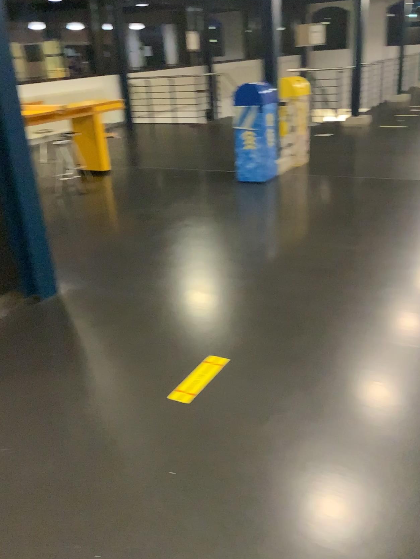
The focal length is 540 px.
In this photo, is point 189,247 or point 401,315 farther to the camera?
point 189,247

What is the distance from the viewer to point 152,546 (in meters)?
1.68

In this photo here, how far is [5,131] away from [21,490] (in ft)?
6.87

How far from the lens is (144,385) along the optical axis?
8.22 feet

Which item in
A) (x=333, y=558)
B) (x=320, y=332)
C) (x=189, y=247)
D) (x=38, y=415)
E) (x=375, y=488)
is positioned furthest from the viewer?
(x=189, y=247)

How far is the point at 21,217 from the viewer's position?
3297 millimetres

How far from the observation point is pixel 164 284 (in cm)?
359

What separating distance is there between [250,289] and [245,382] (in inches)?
40.9

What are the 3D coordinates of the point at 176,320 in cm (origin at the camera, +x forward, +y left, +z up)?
(310, 19, -23)

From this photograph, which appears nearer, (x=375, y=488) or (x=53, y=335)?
(x=375, y=488)

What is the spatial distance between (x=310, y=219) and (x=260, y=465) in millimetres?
3047

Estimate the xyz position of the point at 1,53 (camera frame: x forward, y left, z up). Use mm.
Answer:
(3036, 1179, 1275)

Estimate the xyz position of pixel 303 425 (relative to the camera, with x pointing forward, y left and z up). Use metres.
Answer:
(2.16, -0.38, -0.59)

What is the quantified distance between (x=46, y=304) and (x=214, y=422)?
5.38 feet

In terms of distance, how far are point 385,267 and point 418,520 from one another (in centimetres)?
216

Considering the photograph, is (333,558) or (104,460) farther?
(104,460)

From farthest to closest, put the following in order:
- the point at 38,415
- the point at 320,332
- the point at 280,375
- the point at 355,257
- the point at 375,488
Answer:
the point at 355,257 > the point at 320,332 > the point at 280,375 > the point at 38,415 > the point at 375,488

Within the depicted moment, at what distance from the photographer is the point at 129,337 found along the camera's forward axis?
2943 mm

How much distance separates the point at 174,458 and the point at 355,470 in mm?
669

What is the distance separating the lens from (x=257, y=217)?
190 inches

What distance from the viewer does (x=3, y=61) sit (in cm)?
305

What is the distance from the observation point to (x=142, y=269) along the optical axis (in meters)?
3.87

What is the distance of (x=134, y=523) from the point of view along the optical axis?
176 cm
